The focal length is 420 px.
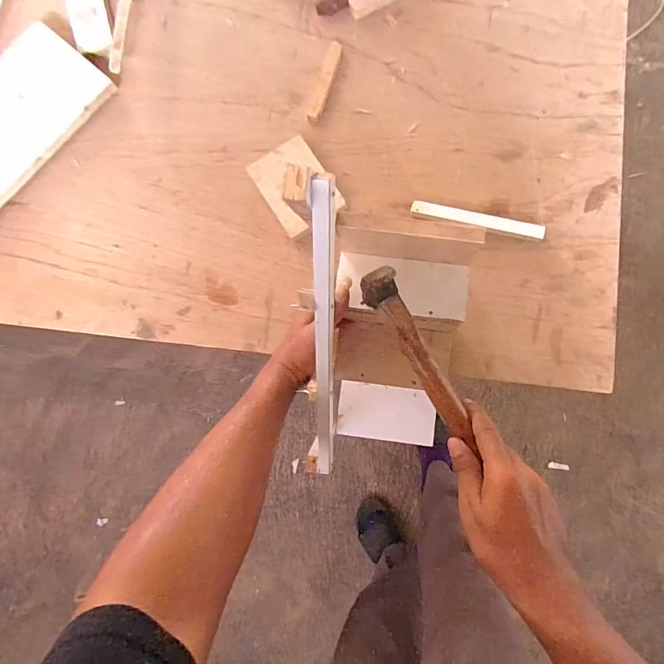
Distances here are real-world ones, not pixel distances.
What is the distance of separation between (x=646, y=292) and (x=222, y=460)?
4.240 ft

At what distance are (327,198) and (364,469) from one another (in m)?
1.065

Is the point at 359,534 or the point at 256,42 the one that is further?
the point at 359,534

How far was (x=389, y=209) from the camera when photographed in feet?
1.915

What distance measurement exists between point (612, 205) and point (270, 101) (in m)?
0.506

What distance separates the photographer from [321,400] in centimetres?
44.6

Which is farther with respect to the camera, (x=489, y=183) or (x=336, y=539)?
(x=336, y=539)

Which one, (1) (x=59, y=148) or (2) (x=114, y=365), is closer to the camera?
(1) (x=59, y=148)

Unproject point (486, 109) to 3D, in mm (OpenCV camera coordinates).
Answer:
(222, -317, 580)

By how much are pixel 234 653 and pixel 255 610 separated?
0.118m

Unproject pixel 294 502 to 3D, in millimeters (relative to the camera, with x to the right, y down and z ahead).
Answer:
(-101, 490, 1245)

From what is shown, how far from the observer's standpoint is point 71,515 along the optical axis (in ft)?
4.219

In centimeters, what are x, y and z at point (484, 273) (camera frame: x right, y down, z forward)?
(20.6, -8.0, 55.4)

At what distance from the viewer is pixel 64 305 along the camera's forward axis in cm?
61.5

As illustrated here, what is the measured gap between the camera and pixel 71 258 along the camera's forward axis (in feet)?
2.011

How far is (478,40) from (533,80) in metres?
0.098

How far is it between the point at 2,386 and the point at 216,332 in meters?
1.060

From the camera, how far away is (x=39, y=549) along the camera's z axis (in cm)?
127.1

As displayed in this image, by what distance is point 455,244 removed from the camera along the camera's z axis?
1.419ft

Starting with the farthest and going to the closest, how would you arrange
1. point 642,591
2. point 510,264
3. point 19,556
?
point 19,556
point 642,591
point 510,264

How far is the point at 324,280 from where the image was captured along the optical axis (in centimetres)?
35.4

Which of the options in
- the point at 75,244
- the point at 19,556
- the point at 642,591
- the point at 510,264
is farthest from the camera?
the point at 19,556

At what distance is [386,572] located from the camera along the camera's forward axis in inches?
46.22
